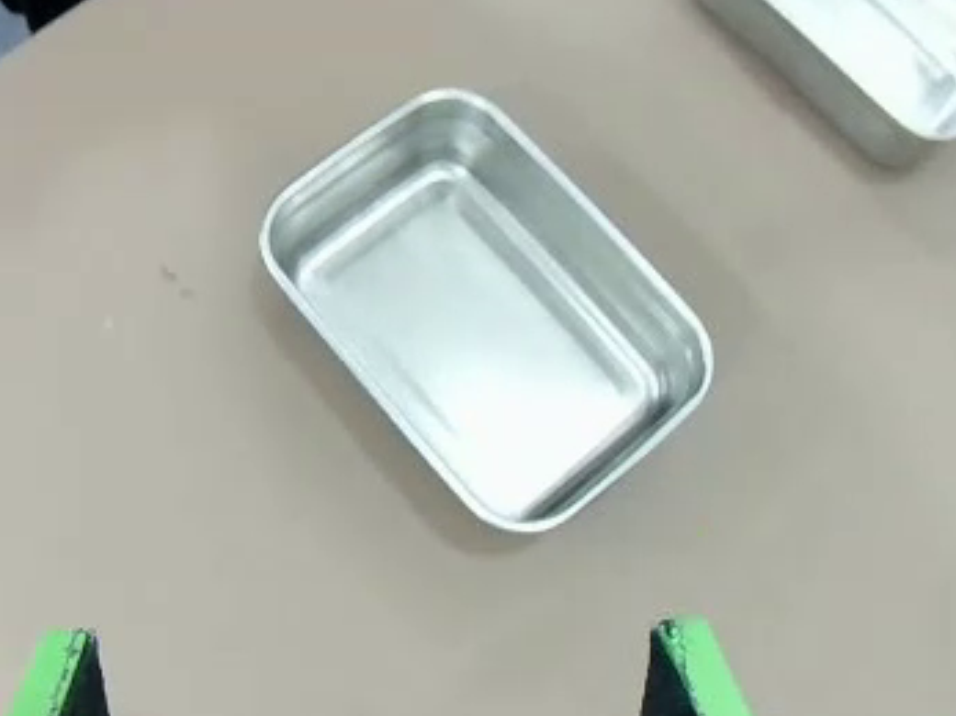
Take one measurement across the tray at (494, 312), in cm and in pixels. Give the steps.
Real span: about 12.9 cm
Edge pixels: (377, 399), (595, 209)
Span in pixels = sqrt((595 - 377)^2 + (399 - 209)^2) = 289 px
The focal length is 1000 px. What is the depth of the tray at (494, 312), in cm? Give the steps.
Depth = focal length * real span / span in pixels = 1000 * 12.9 / 289 = 44.6 cm
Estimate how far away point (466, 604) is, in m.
0.428
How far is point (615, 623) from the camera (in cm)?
42.3
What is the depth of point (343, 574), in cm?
43.4
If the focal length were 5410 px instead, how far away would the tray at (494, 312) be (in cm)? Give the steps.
Depth = focal length * real span / span in pixels = 5410 * 12.9 / 289 = 241.5 cm
